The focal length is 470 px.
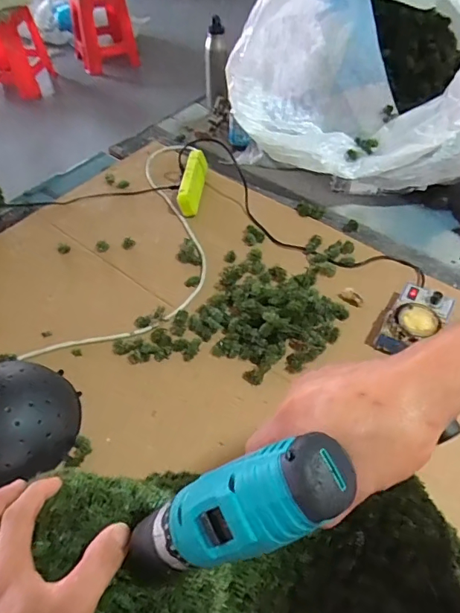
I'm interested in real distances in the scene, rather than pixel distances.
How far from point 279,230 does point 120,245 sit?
35.9 centimetres

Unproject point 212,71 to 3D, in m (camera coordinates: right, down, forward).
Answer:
(-0.048, -0.642, 1.273)

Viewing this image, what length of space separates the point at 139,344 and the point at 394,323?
45.2 cm

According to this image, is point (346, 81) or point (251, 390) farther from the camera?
point (346, 81)

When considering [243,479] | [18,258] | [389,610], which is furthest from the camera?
[18,258]

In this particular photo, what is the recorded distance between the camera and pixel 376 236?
1.05 m

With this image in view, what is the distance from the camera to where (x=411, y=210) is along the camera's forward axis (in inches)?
44.13

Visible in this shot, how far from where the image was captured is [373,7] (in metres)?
1.03

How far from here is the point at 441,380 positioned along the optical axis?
0.26 metres

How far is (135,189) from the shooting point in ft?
3.76

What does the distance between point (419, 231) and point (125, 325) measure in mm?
691

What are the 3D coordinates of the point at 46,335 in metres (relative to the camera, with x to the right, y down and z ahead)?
(-0.338, 0.054, 0.860)

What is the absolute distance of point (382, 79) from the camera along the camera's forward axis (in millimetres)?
1033

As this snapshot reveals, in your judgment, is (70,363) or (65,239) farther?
(65,239)

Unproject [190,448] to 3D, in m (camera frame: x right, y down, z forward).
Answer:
(-0.061, 0.224, 0.733)

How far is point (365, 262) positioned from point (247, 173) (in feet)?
1.37

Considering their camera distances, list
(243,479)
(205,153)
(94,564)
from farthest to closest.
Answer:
(205,153), (94,564), (243,479)

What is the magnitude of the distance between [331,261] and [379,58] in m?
0.49

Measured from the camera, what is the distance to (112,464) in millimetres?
711

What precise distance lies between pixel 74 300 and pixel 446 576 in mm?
748

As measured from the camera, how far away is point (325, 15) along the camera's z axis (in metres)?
1.03

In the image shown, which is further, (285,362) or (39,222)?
(39,222)

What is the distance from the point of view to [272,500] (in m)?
0.23
